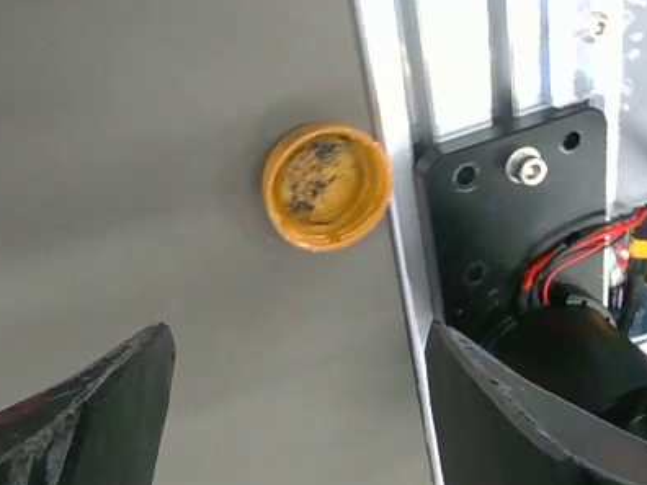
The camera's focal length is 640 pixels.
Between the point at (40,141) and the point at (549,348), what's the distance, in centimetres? 18 centimetres
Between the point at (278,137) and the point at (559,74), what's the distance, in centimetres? 10 centimetres
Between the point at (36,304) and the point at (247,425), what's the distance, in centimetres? 9 centimetres
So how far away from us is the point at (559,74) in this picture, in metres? 0.21 metres
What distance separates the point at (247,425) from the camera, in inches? 10 inches
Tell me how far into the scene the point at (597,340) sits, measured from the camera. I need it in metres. 0.22 metres
